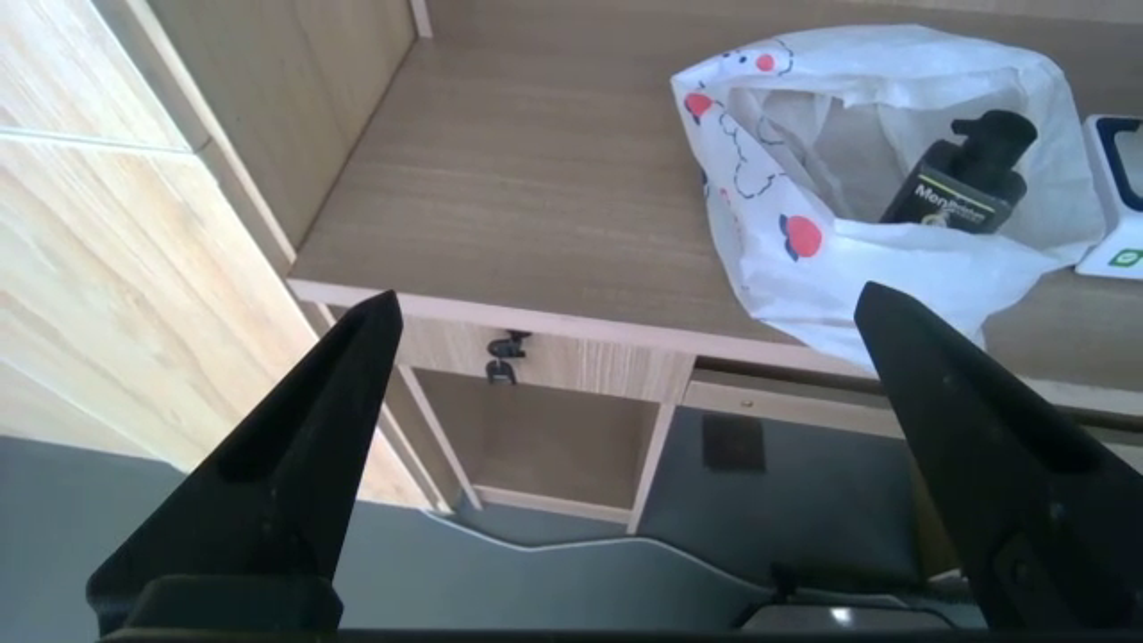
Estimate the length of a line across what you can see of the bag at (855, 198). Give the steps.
True size ≈ 28.2 cm
Edges: (713, 237), (1082, 138)
Apparent size = √((1082 − 713)² + (237 − 138)²) = 382 px
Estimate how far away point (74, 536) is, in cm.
108.9
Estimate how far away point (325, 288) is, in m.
0.448
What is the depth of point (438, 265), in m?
0.454
